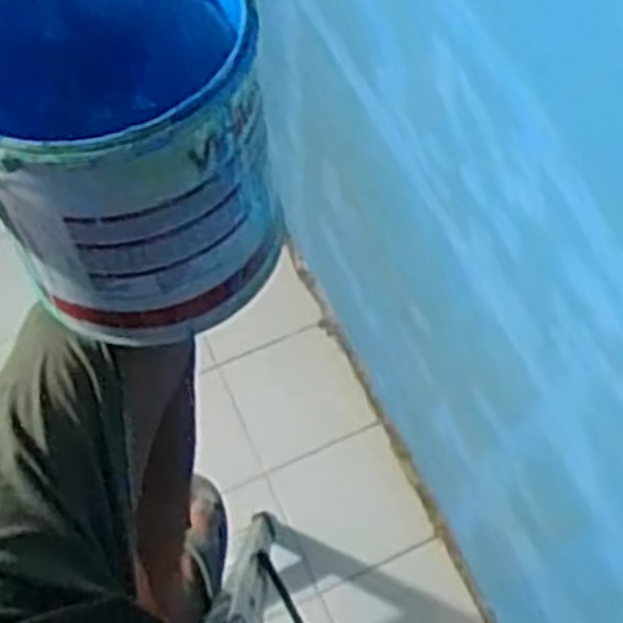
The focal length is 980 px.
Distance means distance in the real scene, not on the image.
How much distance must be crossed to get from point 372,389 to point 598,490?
127.7 centimetres

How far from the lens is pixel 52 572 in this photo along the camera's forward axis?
59.0 cm

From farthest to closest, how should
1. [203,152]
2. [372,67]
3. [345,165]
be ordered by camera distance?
[345,165], [372,67], [203,152]

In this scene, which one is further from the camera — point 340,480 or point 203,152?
point 340,480

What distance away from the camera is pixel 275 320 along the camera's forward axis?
2743 millimetres

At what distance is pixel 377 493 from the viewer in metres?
2.49

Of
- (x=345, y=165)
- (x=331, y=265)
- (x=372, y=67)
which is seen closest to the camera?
(x=372, y=67)

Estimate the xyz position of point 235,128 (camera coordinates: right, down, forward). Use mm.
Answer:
(-42, -101, 536)

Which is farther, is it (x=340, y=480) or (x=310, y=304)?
(x=310, y=304)

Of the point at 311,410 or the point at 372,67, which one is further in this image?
the point at 311,410

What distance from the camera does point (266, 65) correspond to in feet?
7.30

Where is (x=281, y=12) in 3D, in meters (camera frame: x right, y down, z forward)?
(-0.065, -0.639, 2.063)

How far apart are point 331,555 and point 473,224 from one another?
4.070 feet

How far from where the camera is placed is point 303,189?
246.6cm

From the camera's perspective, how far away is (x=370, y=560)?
2410 millimetres

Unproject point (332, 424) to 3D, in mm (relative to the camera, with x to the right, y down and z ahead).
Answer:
(56, 298, 2594)

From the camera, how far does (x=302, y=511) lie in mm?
2482

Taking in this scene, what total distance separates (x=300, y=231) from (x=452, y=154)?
1216 millimetres

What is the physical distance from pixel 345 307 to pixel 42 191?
2163 millimetres

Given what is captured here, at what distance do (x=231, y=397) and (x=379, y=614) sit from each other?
2.241ft

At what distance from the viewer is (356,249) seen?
250.1cm

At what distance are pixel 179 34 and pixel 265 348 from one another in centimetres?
210.2

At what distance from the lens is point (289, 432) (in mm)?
2591
